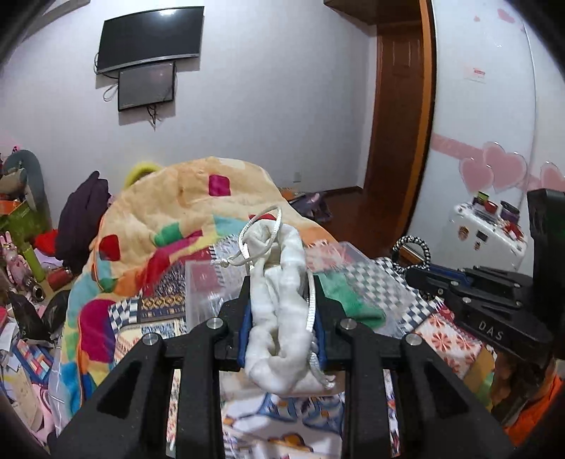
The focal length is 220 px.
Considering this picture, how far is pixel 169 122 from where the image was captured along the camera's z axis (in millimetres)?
1221

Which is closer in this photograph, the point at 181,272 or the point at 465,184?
the point at 181,272

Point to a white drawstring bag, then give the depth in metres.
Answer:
(279,318), 0.091 metres

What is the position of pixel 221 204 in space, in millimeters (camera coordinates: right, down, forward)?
(-206, -78, 695)

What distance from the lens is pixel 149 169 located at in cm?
127.0

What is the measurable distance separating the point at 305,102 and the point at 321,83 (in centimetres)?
25.6

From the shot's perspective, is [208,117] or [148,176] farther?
[208,117]

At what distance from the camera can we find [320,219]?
1.733m

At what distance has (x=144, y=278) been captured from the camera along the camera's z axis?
438 millimetres

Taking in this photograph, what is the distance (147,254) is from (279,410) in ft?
1.926

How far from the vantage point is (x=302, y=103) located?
162.7 centimetres

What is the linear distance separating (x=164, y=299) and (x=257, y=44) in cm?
174.8

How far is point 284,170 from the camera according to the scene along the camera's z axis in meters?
1.870

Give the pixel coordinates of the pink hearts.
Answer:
(494, 171)

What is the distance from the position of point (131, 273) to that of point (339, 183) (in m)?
2.174

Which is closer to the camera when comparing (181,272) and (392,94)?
(181,272)

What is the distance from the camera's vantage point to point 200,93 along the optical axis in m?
1.221

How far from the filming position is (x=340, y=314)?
0.088 metres

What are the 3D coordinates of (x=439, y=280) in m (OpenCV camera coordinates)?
(0.127, 0.043, 0.141)

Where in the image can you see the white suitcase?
(487, 237)
